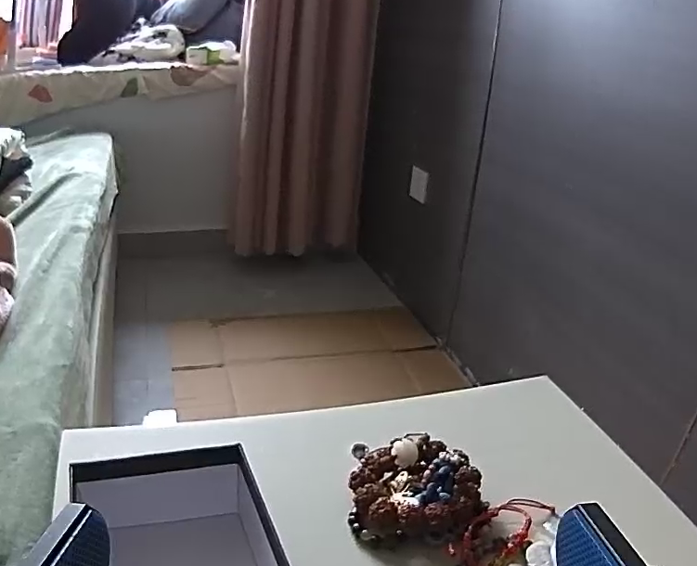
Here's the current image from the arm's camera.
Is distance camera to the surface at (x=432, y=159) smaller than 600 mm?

nope

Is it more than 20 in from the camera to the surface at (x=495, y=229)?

yep

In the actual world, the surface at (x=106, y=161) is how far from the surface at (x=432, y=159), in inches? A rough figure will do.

About 32 in.

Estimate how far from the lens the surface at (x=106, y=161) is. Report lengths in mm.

It's roughly 1240 mm from the lens.

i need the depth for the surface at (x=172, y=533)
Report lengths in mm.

The surface at (x=172, y=533) sits about 310 mm away.

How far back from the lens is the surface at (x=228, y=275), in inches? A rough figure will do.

Close to 69 in.

